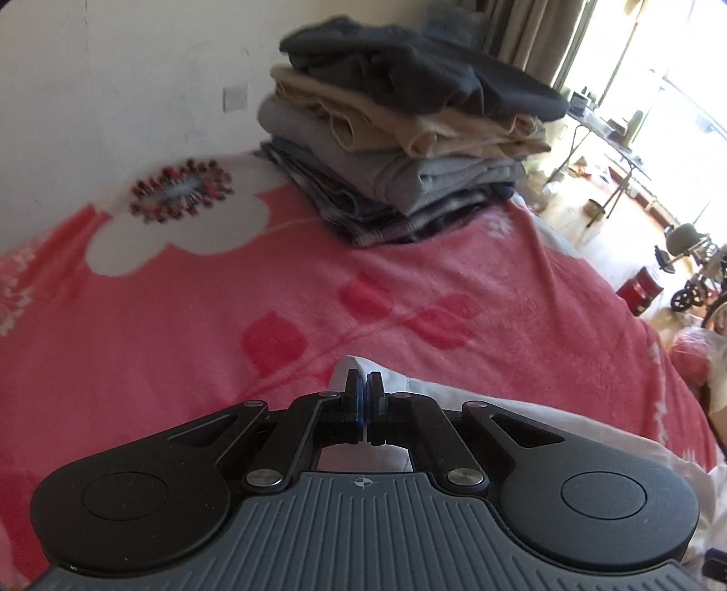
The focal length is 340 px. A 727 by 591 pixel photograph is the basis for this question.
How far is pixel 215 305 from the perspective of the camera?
261 millimetres

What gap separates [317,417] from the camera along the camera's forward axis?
3.55 inches

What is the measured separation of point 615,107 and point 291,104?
1806mm

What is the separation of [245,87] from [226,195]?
2.852ft

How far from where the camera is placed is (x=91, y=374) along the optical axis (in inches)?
7.70

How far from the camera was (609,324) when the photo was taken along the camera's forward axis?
13.09 inches

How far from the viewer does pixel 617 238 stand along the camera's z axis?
59.74 inches

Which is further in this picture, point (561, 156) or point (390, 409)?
point (561, 156)

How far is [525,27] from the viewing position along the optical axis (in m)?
0.811

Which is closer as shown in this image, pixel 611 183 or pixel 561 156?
pixel 561 156

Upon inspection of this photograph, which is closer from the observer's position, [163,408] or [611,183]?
[163,408]

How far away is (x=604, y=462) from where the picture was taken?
5.6 cm

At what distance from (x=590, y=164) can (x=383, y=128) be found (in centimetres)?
259.7

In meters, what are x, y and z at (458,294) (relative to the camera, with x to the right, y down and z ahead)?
(0.088, -0.001, 0.314)

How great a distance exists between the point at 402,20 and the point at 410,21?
3.3 cm

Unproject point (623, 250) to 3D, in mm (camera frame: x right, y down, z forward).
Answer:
(1409, -250, 1455)

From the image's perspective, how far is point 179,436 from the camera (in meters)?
0.071

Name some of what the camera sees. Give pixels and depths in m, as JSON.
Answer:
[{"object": "small white switch plate", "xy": [235, 98], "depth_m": 0.943}, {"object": "plain white wall", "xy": [114, 91], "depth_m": 0.641}]
